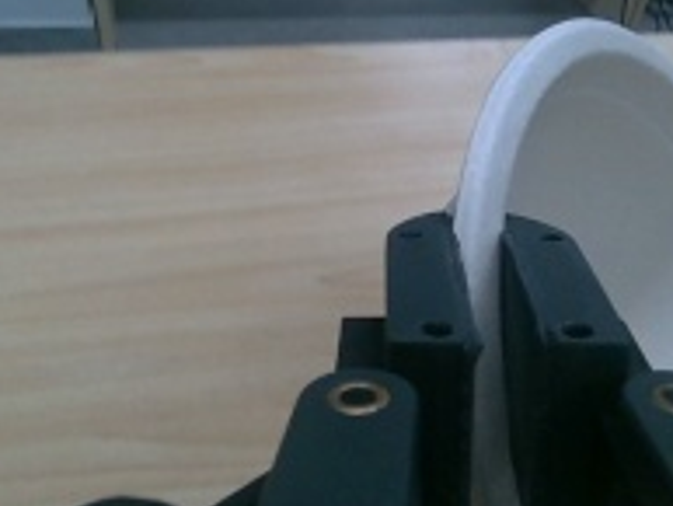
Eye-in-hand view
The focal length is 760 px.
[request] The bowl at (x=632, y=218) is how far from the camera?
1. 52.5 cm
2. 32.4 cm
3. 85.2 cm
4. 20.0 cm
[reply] 4.
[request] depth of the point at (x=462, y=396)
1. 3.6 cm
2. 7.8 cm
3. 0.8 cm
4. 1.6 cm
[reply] 2.
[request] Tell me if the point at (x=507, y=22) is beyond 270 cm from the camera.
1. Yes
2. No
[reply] 2.
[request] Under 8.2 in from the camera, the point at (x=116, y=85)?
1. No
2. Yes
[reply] 1.
